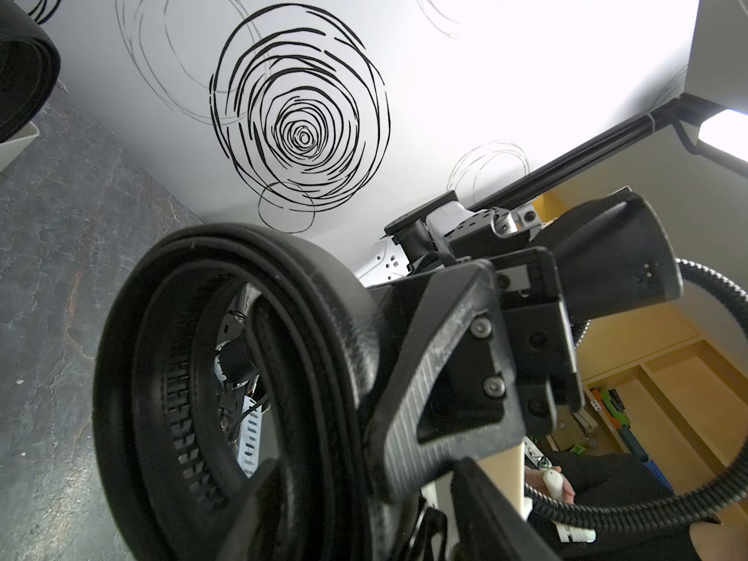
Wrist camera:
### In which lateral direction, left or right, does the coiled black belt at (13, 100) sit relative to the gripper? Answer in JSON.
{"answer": "left"}

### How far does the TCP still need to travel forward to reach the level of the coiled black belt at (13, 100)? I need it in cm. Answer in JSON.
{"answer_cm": 25.5}

